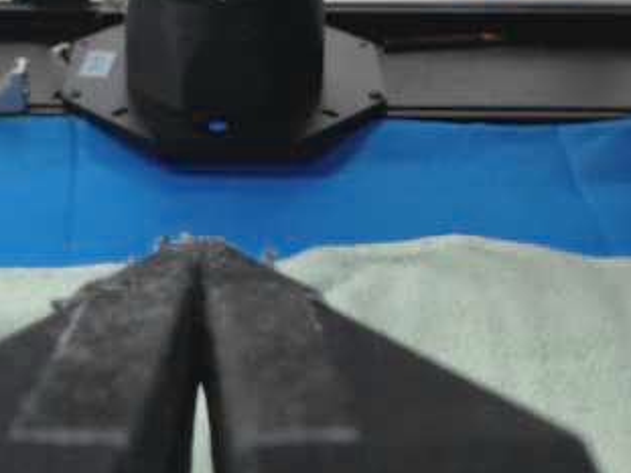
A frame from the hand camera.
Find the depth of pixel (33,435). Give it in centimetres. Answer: 9.1 centimetres
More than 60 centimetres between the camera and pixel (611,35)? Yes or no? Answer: Yes
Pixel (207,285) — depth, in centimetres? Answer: 13.6 centimetres
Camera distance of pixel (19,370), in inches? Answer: 4.1 inches
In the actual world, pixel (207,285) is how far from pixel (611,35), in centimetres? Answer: 68.2 centimetres
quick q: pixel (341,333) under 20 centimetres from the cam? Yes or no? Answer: Yes
